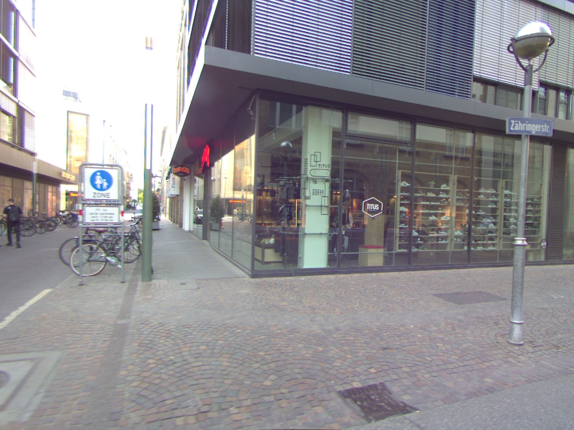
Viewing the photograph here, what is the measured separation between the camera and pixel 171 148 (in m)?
16.5

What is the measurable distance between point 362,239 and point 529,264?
4.93m

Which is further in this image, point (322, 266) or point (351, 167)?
point (351, 167)

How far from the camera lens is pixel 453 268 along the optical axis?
894 cm

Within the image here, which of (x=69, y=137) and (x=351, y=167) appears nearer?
(x=351, y=167)

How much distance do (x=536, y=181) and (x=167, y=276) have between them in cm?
1128

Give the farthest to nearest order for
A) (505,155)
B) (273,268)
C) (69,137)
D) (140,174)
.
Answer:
(69,137)
(505,155)
(273,268)
(140,174)

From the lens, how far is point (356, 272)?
8.06m

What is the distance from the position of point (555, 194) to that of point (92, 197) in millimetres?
12934

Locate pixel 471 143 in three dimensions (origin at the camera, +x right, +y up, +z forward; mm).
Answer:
(5071, 1877, 9501)

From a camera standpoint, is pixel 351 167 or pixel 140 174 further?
pixel 351 167

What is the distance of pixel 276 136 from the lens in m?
10.3

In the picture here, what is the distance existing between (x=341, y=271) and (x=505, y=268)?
4.73m

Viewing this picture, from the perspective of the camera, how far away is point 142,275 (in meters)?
6.85

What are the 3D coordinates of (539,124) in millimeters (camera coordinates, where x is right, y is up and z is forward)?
(3070, 1058, 4179)

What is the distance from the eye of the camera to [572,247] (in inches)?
444

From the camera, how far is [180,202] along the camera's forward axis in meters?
25.2

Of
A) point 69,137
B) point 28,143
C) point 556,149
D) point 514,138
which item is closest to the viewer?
point 514,138

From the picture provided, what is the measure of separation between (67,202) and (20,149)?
27242mm

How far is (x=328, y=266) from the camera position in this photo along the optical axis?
8.08 m

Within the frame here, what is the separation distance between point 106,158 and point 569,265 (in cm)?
8022

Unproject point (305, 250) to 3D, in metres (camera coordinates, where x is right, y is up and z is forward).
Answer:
(0.44, -0.80, 8.35)

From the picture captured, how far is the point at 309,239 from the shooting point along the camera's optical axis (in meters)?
8.43
